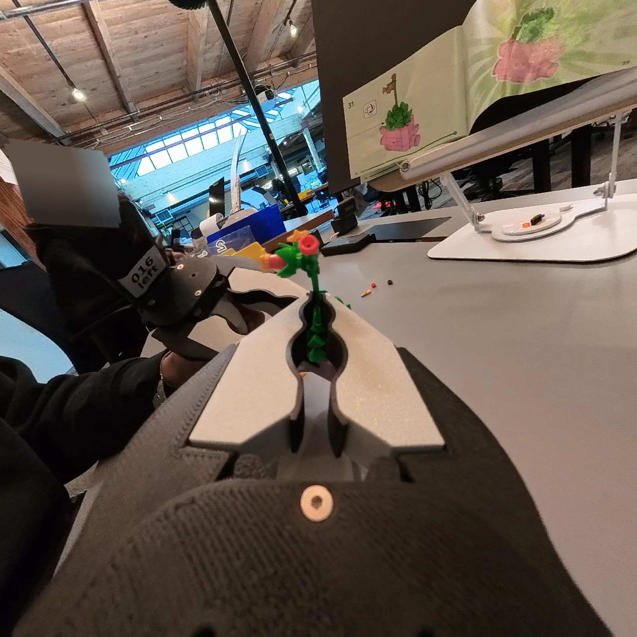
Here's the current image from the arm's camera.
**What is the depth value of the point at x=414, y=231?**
About 565 mm.

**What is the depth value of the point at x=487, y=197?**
About 1903 mm.

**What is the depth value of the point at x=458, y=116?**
About 273 mm.

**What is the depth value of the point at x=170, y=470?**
About 58 mm.

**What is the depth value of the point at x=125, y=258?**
About 190 mm.

